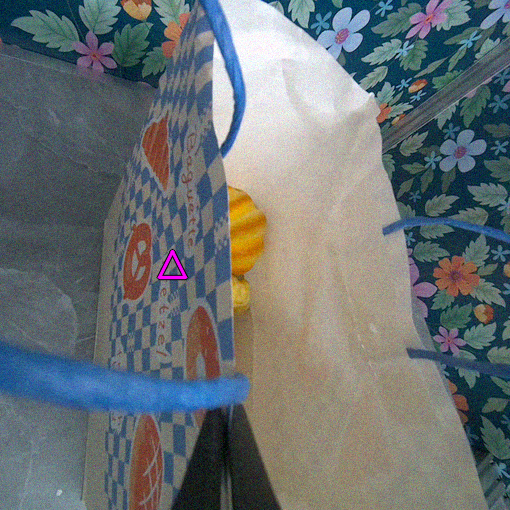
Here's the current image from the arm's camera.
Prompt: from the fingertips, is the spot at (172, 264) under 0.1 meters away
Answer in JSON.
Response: {"value": true}

